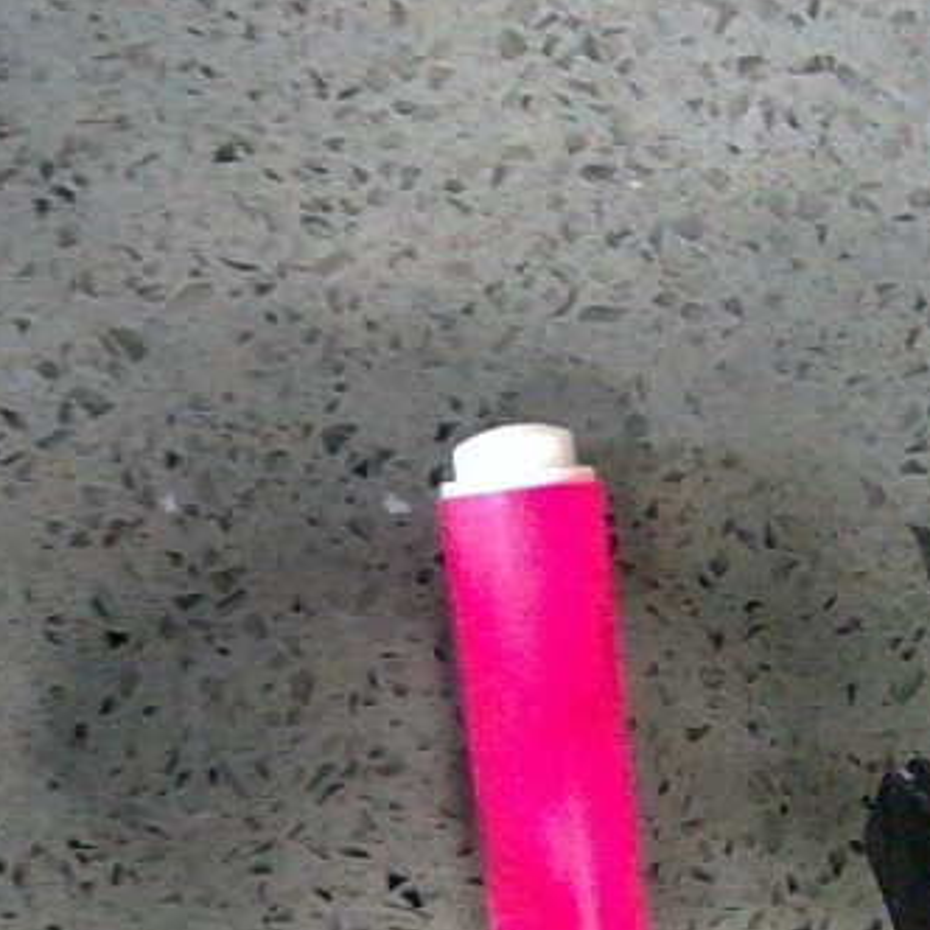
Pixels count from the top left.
How much reach is still needed along the approach axis to get level with the pink pen seen at <528, 556>?
Answer:
0.8 centimeters.
Which direction and how far sideways to align the fingertips with the pink pen seen at <528, 556>?
Answer:
Right by 1.2 centimeters.
